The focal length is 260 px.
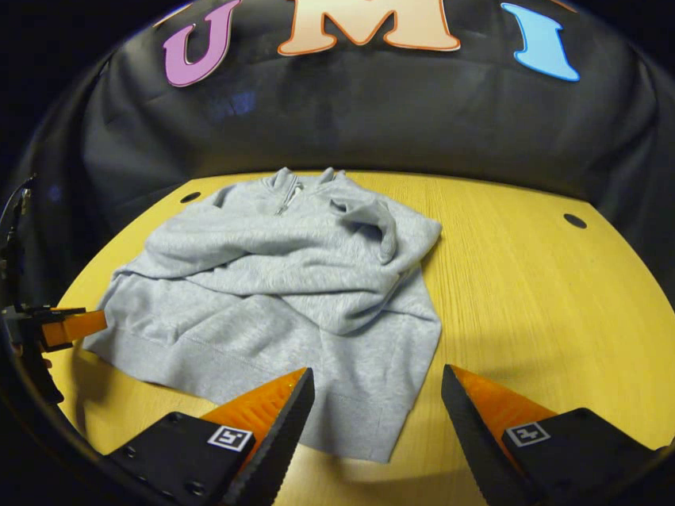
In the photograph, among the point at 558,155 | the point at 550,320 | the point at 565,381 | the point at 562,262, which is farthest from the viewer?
the point at 558,155

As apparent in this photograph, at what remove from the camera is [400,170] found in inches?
20.98

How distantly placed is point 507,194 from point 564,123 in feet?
0.871

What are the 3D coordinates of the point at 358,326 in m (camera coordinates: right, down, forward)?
(0.017, 0.073, 0.215)

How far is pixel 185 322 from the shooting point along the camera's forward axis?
0.215 meters

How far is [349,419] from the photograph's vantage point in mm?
142

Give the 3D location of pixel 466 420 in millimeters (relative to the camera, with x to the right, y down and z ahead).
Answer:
(55, 86, 80)

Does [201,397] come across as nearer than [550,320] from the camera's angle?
Yes

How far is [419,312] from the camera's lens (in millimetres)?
219

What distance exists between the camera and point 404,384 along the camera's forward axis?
0.164 meters

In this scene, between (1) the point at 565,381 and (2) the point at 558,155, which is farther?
(2) the point at 558,155

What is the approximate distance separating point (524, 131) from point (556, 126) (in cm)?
9.0

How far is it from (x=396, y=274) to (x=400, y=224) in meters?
0.099

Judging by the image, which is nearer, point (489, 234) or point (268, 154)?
point (489, 234)

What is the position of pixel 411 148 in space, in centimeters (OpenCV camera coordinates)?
(14.8, -25.6, 48.5)

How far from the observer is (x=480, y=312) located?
0.723 feet

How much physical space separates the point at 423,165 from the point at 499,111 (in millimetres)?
227

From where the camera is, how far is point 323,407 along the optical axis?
0.152 meters

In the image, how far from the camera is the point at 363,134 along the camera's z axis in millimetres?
490

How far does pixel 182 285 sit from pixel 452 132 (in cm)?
56.2

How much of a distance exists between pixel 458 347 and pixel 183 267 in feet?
1.060

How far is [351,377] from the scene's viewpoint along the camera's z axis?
0.569ft

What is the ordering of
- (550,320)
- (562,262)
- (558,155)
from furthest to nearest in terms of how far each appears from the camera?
(558,155)
(562,262)
(550,320)
